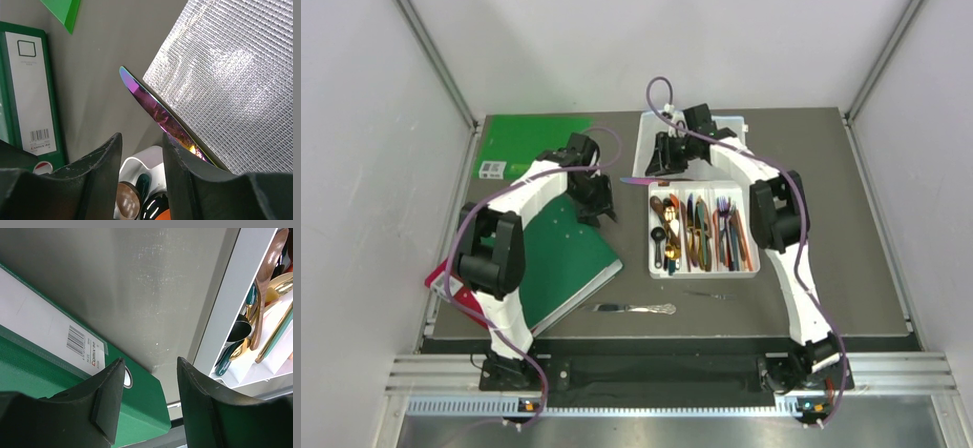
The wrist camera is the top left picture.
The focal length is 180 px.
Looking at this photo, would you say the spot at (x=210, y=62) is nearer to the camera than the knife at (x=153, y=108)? Yes
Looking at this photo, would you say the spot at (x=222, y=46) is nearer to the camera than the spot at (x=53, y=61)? Yes
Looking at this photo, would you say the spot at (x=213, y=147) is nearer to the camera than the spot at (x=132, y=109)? Yes
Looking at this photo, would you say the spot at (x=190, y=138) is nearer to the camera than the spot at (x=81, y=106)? Yes
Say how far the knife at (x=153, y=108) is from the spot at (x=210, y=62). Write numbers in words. Three inches
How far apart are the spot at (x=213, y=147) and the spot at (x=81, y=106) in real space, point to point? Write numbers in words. Eight inches
